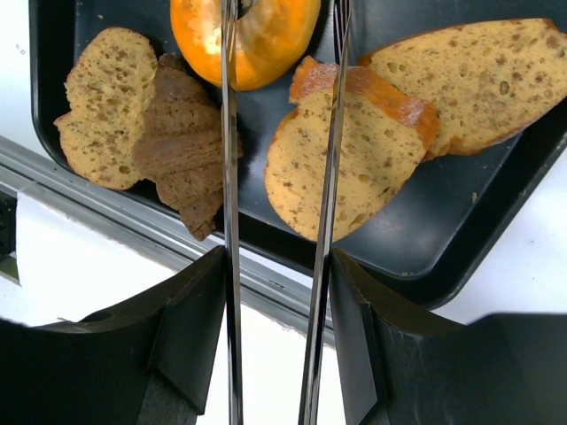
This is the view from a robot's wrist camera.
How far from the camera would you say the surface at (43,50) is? Somewhere near 24.3 cm.
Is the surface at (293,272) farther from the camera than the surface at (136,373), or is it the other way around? That would be the surface at (293,272).
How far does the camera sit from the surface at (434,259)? It's 25.9 cm away.
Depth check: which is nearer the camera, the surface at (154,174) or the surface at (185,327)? Looks like the surface at (185,327).
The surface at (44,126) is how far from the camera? The camera is 26.8 cm from the surface at (44,126).
